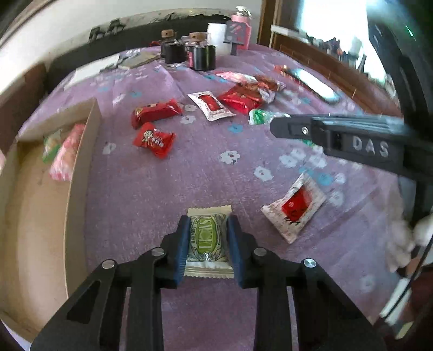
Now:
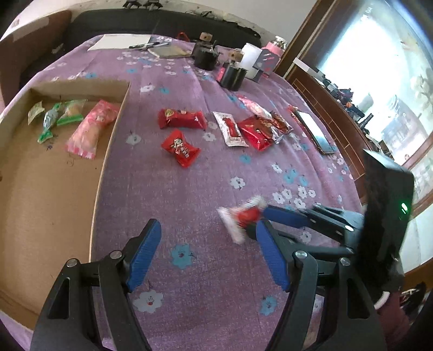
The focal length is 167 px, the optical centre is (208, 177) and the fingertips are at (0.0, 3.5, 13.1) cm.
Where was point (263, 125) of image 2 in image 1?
[248, 90]
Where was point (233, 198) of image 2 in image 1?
[227, 175]
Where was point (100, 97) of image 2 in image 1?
[74, 123]
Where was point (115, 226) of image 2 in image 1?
[99, 239]
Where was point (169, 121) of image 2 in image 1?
[140, 118]
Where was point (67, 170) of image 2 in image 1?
[55, 197]
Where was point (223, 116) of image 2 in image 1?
[199, 95]
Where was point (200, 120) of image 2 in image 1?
[175, 107]
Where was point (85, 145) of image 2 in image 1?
[65, 168]
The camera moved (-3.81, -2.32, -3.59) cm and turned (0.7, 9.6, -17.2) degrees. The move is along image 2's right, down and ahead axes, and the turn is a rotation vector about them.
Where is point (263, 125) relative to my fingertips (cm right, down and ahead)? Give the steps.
In image 1: (248, 90)
Lens distortion: too large to triangulate
Depth by eye ≈ 28.3 cm
Right of the camera ≈ 9.9 cm
Down from the camera ≈ -9.4 cm
From the fingertips = (right, down, depth) - fingertips = (9.9, -9.4, 28.3) - (0.0, 3.5, 13.1) = (9.9, -12.9, 15.2) cm
If I closed now, would that point be between the fingertips? no
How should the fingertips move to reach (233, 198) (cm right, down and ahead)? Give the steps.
In image 1: (227, 175)
Lens distortion: small
Without the rotation = (227, 175) rotated by (-0.7, -9.6, 17.2) degrees = (199, 179)
Disparity in x = 199 - 233 = -34 px
Pixels from centre = 199 - 208 = -9 px
Depth = (focal length × move right - pixels from centre × move ahead) / disparity = (167 × (-3.81) - (-9) × (-3.59)) / (-34) = (-636.27 - 32.31) / (-34) = -668.58 / (-34) = 19.7 cm
Right of the camera = (x - centre x) × depth / focal length = (233 - 208) × 19.7 / 167 = 2.9 cm
Down from the camera = (y - centre y) × depth / focal length = (198 - 177) × 19.7 / 167 = 2.5 cm
From the fingertips = (right, down, depth) - fingertips = (2.9, 2.5, 19.7) - (0.0, 3.5, 13.1) = (2.9, -1.0, 6.6) cm
If I closed now, would that point be between the fingertips? no
